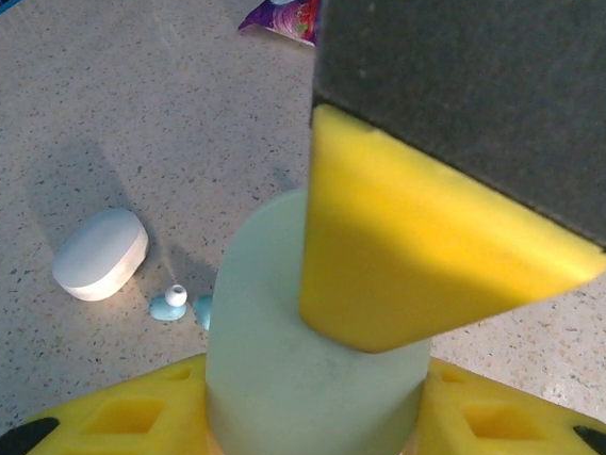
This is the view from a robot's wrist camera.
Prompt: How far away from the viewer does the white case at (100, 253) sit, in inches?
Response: 9.7 in.

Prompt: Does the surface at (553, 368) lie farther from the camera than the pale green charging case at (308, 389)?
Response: Yes.

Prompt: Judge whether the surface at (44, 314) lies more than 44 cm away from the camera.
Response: No.

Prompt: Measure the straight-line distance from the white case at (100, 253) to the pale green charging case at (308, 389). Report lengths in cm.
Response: 21.2 cm.

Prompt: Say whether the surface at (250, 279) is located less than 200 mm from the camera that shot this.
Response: Yes.

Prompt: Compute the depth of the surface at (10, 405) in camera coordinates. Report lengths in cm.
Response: 22.2 cm.

